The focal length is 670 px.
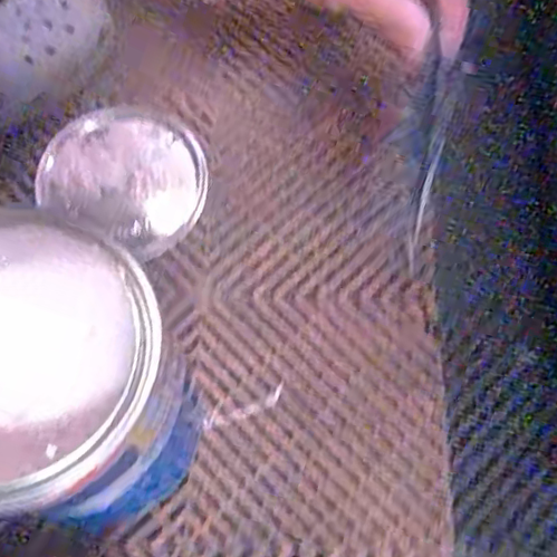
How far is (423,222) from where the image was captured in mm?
586

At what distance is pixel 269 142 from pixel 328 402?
25.3cm

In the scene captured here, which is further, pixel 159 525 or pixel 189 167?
pixel 189 167

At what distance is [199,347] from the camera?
1.815 ft

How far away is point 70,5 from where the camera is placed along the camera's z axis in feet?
2.037

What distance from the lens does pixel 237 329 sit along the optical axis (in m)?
0.562

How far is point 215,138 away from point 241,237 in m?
0.106

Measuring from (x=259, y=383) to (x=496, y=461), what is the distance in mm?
195

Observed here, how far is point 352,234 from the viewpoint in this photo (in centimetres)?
59.2

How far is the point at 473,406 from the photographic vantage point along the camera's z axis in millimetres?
536

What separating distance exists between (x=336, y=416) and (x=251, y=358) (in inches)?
3.30

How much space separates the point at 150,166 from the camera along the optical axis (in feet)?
2.027

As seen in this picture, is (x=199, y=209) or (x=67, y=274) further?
(x=199, y=209)

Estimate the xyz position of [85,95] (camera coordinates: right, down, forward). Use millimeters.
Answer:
(-181, -172, 626)

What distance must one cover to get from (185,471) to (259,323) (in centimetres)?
13.5

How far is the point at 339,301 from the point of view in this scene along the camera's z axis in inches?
22.56

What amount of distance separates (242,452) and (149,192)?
25.2cm

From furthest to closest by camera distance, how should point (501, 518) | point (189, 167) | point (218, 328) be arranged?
point (189, 167) → point (218, 328) → point (501, 518)

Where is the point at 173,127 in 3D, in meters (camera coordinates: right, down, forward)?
(-0.099, -0.143, 0.631)

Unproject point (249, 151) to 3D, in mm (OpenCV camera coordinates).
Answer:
(-27, -120, 627)

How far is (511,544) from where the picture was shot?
0.497m

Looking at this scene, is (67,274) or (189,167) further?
(189,167)

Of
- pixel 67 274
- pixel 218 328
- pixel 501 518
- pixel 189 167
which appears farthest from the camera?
pixel 189 167
